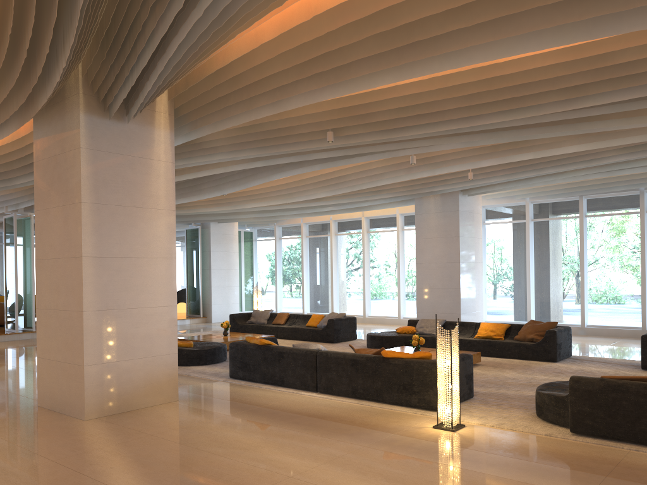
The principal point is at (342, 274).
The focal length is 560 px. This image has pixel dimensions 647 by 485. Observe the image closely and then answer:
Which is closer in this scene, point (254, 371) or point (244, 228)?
point (254, 371)

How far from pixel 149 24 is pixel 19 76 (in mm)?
2750

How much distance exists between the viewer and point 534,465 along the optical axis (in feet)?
15.4

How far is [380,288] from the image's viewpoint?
18281 mm

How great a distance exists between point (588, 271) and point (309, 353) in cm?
941

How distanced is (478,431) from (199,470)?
278 cm

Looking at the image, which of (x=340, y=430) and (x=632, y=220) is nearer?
(x=340, y=430)

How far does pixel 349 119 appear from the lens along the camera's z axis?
7.69m

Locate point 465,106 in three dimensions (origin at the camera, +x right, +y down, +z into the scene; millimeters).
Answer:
(1538, -2116, 7037)

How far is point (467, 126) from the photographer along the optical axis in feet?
23.6

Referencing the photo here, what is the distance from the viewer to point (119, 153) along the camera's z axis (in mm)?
6770

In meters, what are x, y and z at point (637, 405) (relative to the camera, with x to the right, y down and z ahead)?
(2.68, 1.19, 5.11)

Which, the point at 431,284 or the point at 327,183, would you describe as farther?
the point at 431,284

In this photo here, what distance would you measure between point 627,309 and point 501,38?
35.9 ft

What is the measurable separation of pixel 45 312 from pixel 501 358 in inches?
299

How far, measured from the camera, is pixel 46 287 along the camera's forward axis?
22.9ft

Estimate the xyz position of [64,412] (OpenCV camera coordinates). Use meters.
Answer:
(-3.35, 1.66, 6.72)

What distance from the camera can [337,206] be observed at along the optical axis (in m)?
16.2

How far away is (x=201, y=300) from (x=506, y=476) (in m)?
16.4

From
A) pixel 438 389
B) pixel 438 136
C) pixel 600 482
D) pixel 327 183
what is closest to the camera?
pixel 600 482

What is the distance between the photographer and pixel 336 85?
5.92 meters

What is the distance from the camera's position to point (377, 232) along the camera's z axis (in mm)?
18351

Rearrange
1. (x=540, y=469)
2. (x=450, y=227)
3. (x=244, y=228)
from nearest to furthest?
(x=540, y=469) → (x=450, y=227) → (x=244, y=228)
